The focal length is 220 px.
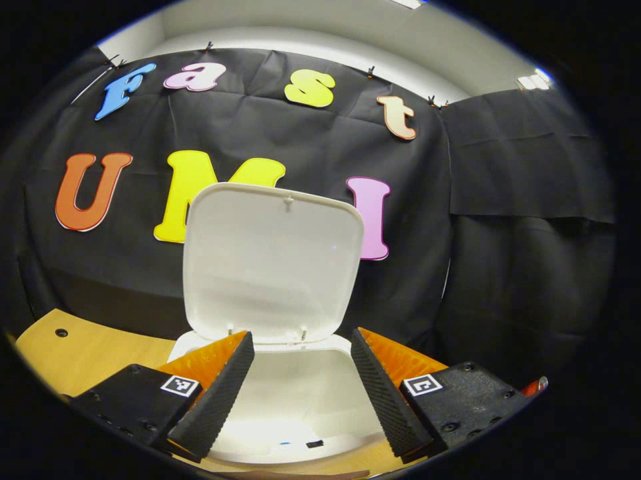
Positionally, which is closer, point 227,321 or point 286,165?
point 227,321

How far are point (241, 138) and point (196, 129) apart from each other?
155mm

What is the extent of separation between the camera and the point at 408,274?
0.718 metres

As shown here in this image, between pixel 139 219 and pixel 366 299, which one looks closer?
pixel 139 219

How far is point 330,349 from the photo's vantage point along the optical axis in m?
0.244

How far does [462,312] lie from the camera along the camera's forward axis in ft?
2.348

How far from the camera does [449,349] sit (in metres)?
0.698

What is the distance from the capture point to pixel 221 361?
8.8 centimetres

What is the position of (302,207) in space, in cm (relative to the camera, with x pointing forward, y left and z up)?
(20.9, 1.7, 3.7)

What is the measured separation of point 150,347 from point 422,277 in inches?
37.20

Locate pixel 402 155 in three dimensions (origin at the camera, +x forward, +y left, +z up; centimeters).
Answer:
(76.7, -33.9, 39.0)

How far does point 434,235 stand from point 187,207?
33.27 inches

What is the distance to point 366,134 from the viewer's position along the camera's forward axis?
2.346ft

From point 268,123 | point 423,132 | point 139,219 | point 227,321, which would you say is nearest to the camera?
point 227,321

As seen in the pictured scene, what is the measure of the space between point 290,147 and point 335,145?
0.529ft

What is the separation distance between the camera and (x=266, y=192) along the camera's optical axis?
189 millimetres

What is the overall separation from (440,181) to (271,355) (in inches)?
36.25

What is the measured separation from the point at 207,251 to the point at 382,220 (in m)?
0.636

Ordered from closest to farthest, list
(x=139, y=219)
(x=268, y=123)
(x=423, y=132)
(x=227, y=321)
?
1. (x=227, y=321)
2. (x=139, y=219)
3. (x=268, y=123)
4. (x=423, y=132)

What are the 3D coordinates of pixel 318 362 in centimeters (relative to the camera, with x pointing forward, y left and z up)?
(24.4, 0.0, -18.7)

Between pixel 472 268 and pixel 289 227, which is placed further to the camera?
pixel 472 268

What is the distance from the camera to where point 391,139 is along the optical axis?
0.764m

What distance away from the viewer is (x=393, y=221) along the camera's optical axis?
74.2cm
